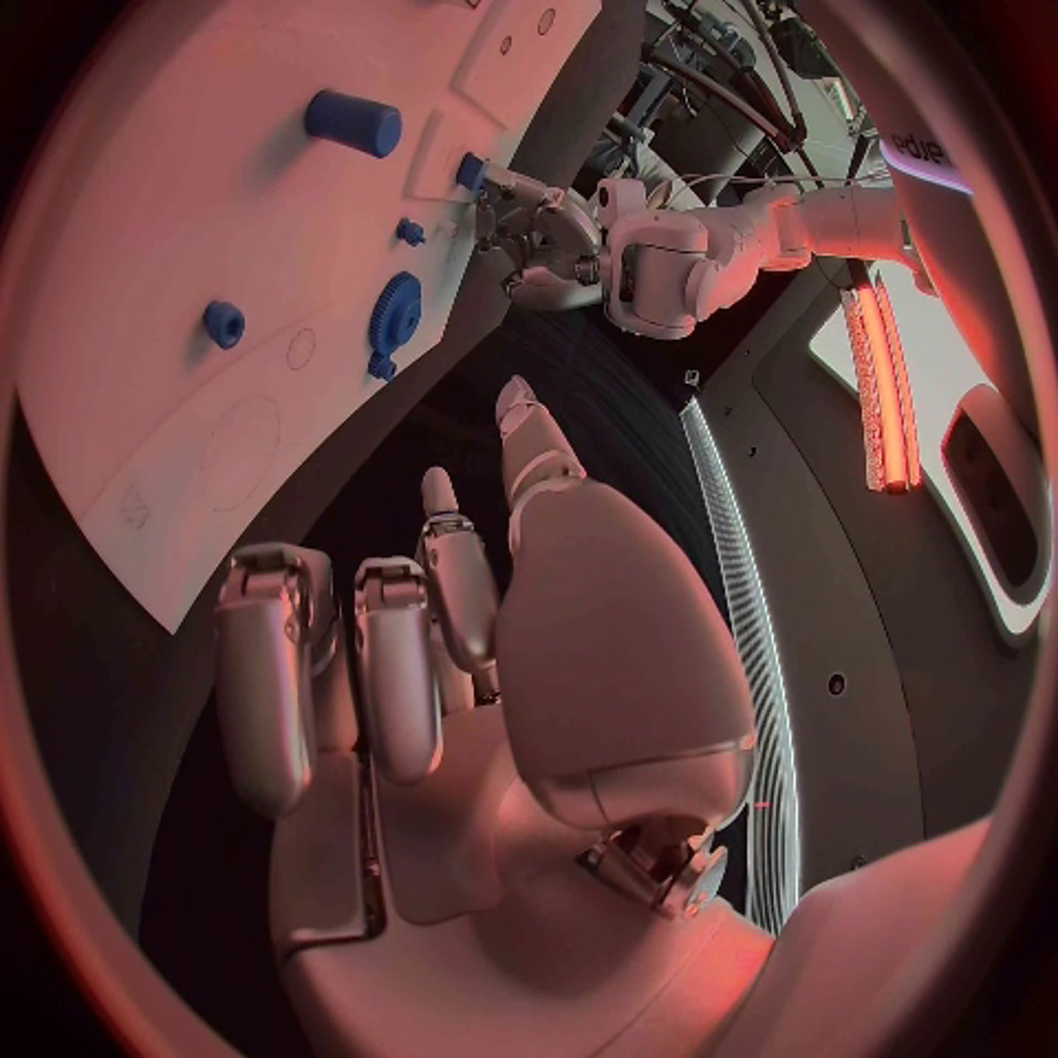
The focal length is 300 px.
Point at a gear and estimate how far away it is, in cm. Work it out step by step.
Position in the image: (397, 316)
Endpoints: (373, 374), (412, 276)
Size in the image = sqrt((412 - 373)^2 + (374 - 276)^2) = 105 px
Real size: about 7.8 cm
Depth = focal length * real size / size in the image = 300 * 7.8 / 105 = 22.3 cm
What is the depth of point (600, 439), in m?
1.455
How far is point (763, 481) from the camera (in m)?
1.567
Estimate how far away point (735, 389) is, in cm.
208.1
